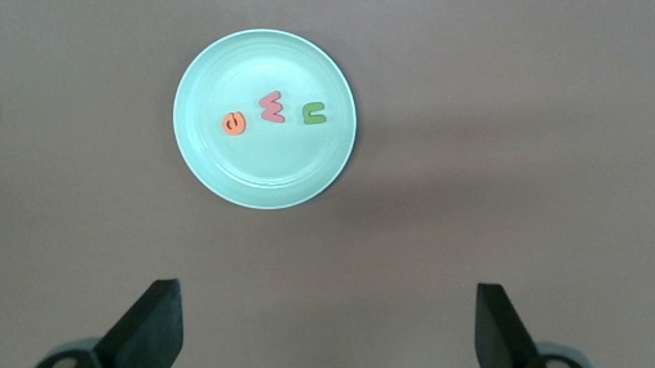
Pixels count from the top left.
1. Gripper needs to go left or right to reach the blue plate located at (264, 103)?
Left.
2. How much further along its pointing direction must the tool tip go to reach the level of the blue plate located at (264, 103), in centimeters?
39.9 centimeters more.
